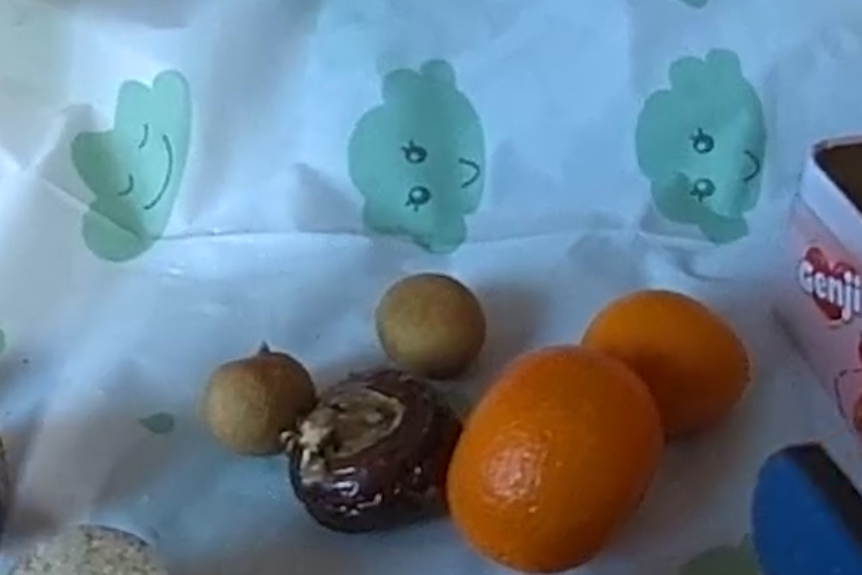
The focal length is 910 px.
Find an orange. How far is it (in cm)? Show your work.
Location: (560, 449)
Edges: (484, 555), (622, 364)
Size in the image = √((622 − 484)² + (555 − 364)²) = 236 px
True size ≈ 4.4 cm
Distance = focal length × true size / size in the image = 910 × 4.4 / 236 = 17.0 cm
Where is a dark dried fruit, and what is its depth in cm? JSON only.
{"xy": [369, 455], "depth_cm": 17.8}
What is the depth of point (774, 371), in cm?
21.6
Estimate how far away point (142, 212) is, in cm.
28.8
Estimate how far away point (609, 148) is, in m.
0.28
